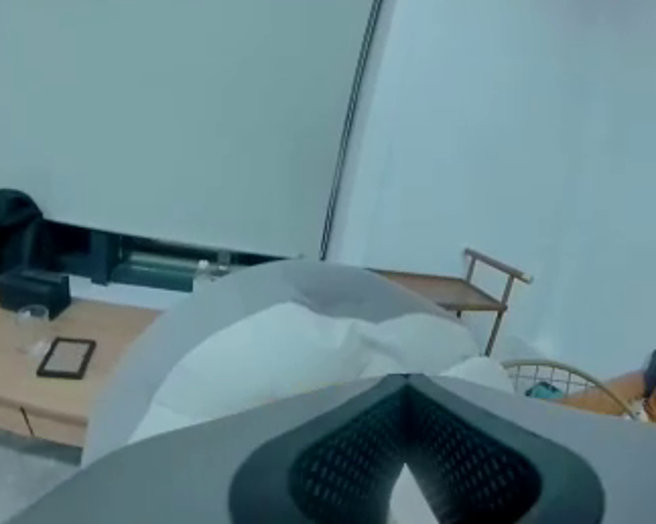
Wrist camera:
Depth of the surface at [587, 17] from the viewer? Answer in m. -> Around 0.891 metres.
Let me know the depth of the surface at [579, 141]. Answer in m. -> It's roughly 1.106 metres from the lens.
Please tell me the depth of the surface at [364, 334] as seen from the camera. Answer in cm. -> Maybe 50.1 centimetres.
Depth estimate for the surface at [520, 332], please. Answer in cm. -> Depth: 138.6 centimetres.
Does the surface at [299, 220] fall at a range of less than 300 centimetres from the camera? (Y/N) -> Y
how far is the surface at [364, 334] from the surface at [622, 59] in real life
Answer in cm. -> About 167.7 centimetres apart.
